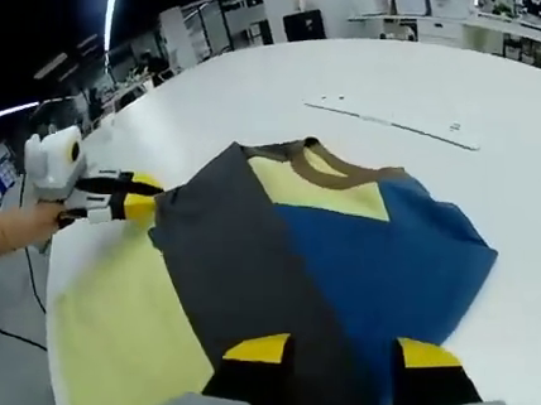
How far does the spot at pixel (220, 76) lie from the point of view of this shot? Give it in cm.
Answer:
Around 90.9 cm
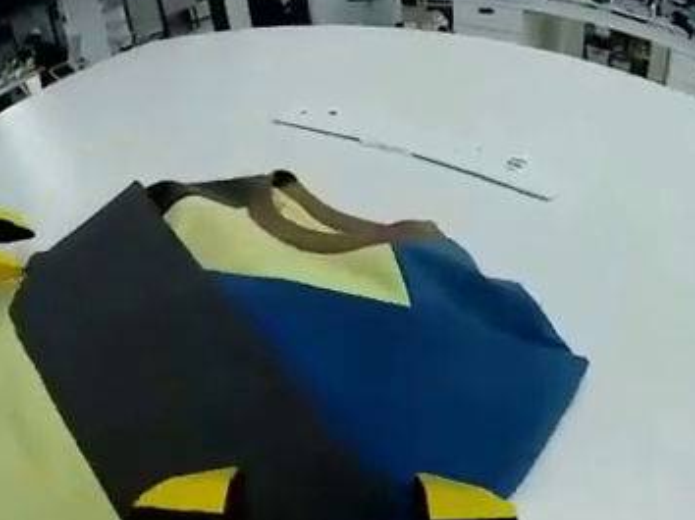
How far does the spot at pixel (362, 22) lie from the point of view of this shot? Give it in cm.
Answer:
Around 255.3 cm
